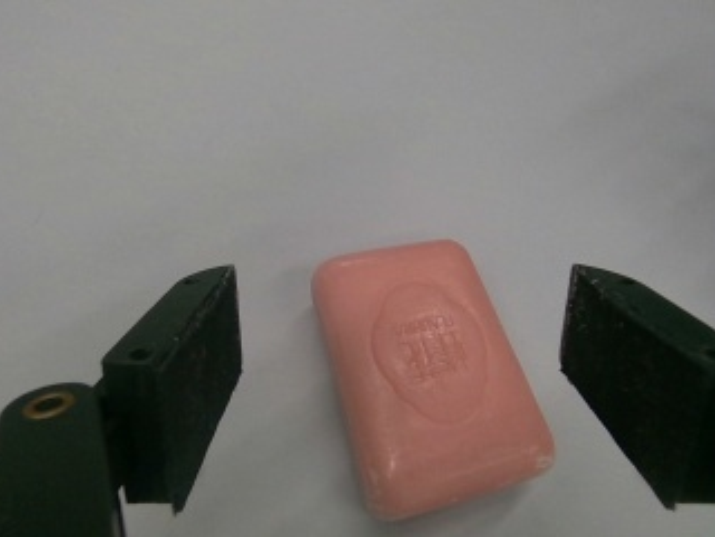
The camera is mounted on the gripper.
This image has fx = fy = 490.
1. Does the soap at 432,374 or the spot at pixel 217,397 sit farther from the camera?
soap at 432,374
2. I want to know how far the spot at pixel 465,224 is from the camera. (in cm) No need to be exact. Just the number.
20
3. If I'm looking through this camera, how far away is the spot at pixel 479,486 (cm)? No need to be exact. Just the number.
12
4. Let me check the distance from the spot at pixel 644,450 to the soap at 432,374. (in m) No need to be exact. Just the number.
0.06
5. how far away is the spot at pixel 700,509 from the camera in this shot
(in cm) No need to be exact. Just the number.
15
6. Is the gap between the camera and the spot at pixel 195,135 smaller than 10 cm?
No.
